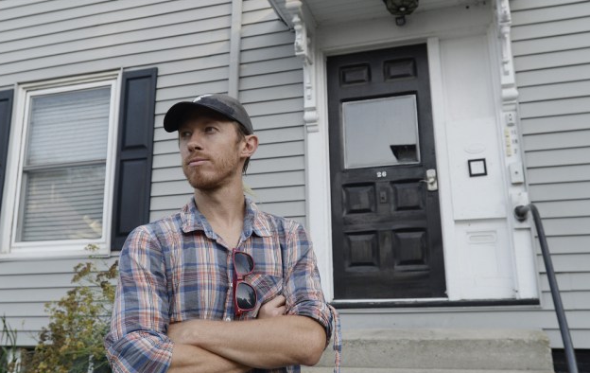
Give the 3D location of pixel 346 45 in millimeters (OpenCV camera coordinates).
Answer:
(402, -1096, 3890)

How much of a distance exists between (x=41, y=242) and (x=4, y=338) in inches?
32.4

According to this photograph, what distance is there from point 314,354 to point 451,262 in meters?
2.43

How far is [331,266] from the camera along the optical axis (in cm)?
365

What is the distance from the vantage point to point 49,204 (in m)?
4.56

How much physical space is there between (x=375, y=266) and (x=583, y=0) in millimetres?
2364

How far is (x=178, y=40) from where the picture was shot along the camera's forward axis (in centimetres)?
437

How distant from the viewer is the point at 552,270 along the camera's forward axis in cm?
254

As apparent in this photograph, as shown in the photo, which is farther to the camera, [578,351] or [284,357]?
[578,351]

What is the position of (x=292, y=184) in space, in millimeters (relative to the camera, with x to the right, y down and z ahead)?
(-18, -19, 3807)

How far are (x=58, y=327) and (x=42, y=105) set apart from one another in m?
2.42

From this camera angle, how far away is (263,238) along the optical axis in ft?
4.42

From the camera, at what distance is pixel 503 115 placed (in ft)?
11.3

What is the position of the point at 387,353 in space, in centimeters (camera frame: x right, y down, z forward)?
(53, 95, 289)

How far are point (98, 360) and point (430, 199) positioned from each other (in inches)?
104

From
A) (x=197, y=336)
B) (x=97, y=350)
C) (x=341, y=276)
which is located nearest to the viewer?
(x=197, y=336)

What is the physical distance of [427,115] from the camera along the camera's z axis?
370 centimetres

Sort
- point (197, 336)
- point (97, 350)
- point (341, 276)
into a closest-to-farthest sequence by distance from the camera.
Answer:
point (197, 336) < point (97, 350) < point (341, 276)

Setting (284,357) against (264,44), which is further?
(264,44)

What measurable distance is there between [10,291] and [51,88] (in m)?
1.86

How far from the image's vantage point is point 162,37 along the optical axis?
4421 millimetres

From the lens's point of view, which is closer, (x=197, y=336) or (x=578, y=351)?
(x=197, y=336)

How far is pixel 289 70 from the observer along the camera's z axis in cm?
401
